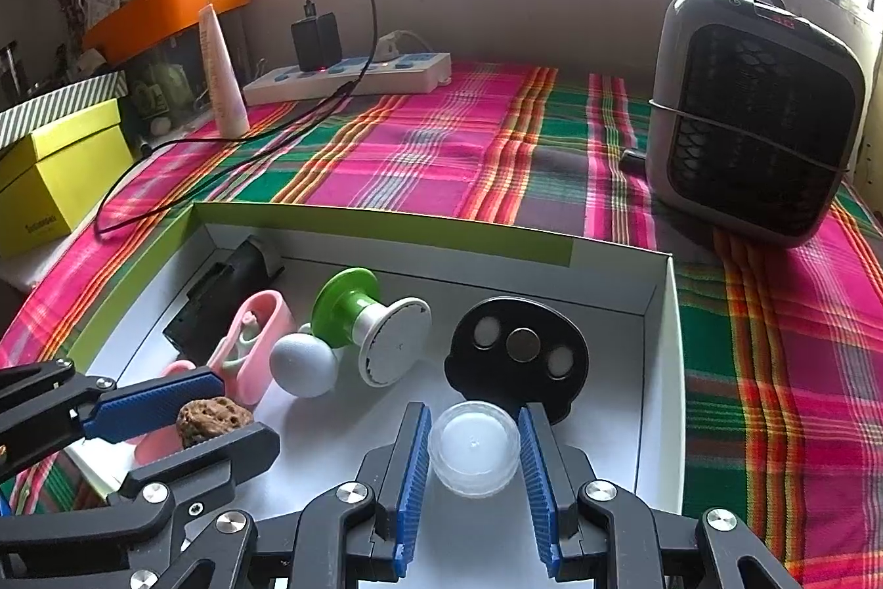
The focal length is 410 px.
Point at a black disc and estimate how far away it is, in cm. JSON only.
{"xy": [515, 354], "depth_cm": 12.6}
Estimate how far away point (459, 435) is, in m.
0.11
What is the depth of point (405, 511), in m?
0.07
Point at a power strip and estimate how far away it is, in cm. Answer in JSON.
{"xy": [413, 73], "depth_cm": 33.3}
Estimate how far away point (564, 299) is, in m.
0.16
